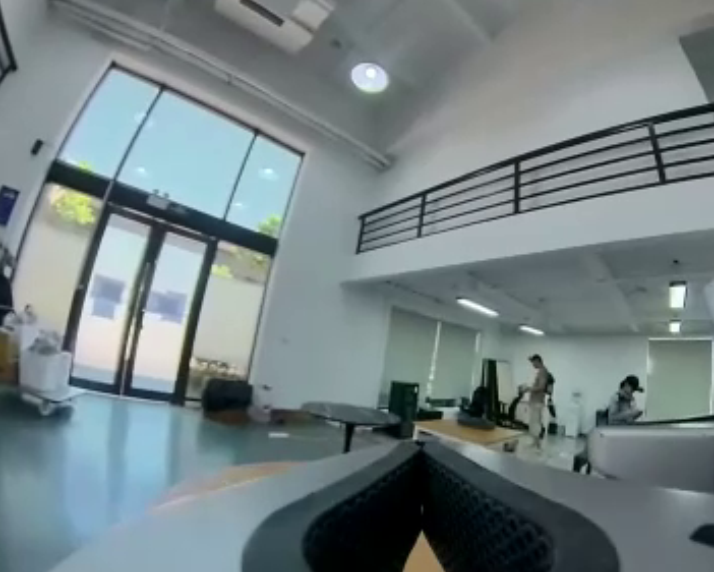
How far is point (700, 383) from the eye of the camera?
3.473 m

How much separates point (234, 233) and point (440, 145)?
339.3 centimetres

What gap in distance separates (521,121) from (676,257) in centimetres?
246.3

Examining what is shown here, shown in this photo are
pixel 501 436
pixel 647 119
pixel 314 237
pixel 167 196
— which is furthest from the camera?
pixel 314 237

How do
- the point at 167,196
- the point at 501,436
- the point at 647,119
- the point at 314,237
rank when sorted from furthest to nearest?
1. the point at 314,237
2. the point at 167,196
3. the point at 501,436
4. the point at 647,119

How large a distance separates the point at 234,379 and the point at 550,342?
6590mm

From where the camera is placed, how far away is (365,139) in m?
5.489

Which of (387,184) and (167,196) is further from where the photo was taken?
(387,184)

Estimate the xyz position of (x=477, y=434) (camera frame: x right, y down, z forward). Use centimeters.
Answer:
(128.6, 166.1, 301.4)

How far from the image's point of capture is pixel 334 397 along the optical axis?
5.075 m

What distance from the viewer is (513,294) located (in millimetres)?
4724

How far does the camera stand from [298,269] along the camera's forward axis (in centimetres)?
496.6

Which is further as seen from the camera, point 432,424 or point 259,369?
point 259,369

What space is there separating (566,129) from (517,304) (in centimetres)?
325.7

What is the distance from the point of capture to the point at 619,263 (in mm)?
2773

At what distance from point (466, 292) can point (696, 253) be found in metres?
3.463

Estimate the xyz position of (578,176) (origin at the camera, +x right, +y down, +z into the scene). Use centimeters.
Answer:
(218.4, -115.3, 251.4)

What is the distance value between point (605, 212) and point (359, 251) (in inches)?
157.17

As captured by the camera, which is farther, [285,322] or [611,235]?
[285,322]

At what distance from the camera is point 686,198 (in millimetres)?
1508

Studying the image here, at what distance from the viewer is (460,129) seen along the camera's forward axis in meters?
4.121

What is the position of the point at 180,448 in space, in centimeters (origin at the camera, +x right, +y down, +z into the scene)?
(-176.1, 152.9, 265.8)

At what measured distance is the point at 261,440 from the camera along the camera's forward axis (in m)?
3.375
